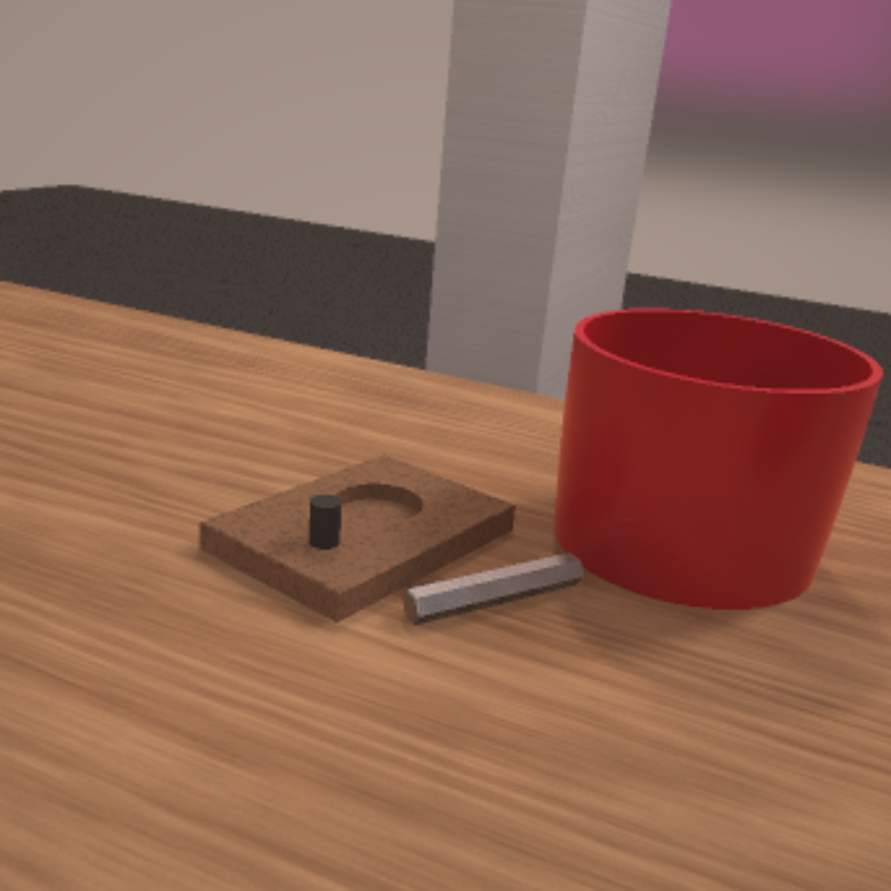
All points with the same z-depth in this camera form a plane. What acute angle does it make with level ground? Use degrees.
69°.
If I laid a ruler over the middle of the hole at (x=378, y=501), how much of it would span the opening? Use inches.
1.0 in.
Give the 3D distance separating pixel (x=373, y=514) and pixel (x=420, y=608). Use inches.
2.3 in.
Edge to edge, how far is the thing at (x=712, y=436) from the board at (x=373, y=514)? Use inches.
0.5 in.
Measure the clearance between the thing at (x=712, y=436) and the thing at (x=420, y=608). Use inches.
0.3 in.
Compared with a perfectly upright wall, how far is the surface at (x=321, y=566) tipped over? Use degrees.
89°.
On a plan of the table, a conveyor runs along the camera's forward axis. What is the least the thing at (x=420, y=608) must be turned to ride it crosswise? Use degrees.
31°.
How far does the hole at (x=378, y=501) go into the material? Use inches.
0.2 in.
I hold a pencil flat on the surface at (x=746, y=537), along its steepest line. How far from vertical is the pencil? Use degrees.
3°.
